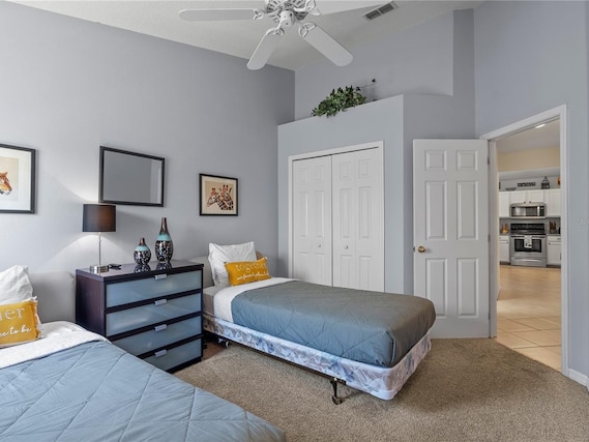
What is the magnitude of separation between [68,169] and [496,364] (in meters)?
4.07

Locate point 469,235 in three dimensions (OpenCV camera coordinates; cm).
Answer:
(186, 15, 359)

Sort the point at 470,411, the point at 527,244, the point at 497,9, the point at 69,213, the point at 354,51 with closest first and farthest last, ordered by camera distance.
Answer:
the point at 470,411, the point at 69,213, the point at 497,9, the point at 354,51, the point at 527,244

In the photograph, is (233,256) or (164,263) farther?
(233,256)

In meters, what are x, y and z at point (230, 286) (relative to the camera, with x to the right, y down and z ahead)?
(-0.67, 0.68, 3.42)

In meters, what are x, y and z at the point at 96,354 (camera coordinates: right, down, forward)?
(-1.07, 0.72, 1.75)

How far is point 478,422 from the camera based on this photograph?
2.09 meters

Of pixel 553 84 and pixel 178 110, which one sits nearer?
pixel 553 84

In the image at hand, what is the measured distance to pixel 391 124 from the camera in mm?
3714

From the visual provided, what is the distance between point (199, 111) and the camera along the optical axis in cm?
379

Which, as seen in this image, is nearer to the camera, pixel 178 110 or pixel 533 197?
pixel 178 110

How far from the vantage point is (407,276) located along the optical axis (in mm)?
3644

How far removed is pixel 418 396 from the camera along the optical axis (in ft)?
7.80

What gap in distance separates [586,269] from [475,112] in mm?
1970

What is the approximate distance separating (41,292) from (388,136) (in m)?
3.57

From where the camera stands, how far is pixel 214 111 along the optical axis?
12.9 feet

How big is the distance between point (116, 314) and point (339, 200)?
273 cm

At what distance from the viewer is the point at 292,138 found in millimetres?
4564

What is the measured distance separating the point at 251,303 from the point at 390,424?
1.37m

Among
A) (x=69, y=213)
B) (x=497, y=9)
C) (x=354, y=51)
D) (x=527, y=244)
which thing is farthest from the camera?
(x=527, y=244)

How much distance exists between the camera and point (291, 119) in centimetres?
495

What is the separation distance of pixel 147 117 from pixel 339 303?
2.62 meters

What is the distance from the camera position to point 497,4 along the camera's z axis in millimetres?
3458
